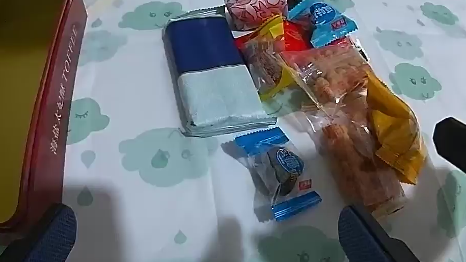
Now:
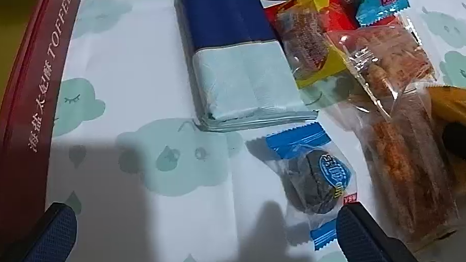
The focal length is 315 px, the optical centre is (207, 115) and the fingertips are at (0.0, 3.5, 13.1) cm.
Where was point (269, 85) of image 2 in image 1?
[237, 100]
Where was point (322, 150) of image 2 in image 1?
[280, 146]
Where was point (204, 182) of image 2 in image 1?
[189, 176]
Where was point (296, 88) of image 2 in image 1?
[259, 101]
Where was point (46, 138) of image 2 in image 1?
[62, 146]
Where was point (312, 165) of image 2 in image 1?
[271, 157]
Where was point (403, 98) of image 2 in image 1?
[347, 104]
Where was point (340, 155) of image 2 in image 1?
[295, 150]
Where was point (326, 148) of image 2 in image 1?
[284, 145]
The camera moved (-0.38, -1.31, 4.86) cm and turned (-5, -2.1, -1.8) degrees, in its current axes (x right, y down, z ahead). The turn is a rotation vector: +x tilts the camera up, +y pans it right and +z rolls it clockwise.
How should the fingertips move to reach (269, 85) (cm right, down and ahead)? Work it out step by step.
Same point in image 1: (237, 100)
Lens distortion: small
Without the rotation = (237, 100) rotated by (5, 2.1, 1.8) degrees = (250, 73)
Parallax in x = 250 - 269 = -19 px
Pixels from centre = 250 - 207 = 43 px
Depth = (focal length * move right - pixels from centre * move ahead) / parallax = (315 * (-0.38) - 43 * 4.86) / (-19) = (-119.7 - 208.98) / (-19) = -328.68 / (-19) = 17.3 cm
Right of the camera = (x - centre x) * depth / focal length = (269 - 207) * 17.3 / 315 = 3.4 cm
Down from the camera = (y - centre y) * depth / focal length = (85 - 115) * 17.3 / 315 = -1.6 cm
From the fingertips = (right, down, depth) - fingertips = (3.4, -1.6, 17.3) - (0.0, 3.5, 13.1) = (3.4, -5.1, 4.2) cm
Between the fingers? no
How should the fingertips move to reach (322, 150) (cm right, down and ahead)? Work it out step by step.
Same point in image 1: (280, 146)
Lens distortion: too large to triangulate
Estimated depth ≈ 15.1 cm
Right of the camera ≈ 5.8 cm
Down from the camera ≈ 1.8 cm
From the fingertips = (right, down, depth) - fingertips = (5.8, 1.8, 15.1) - (0.0, 3.5, 13.1) = (5.8, -1.7, 2.0) cm
Between the fingers? no
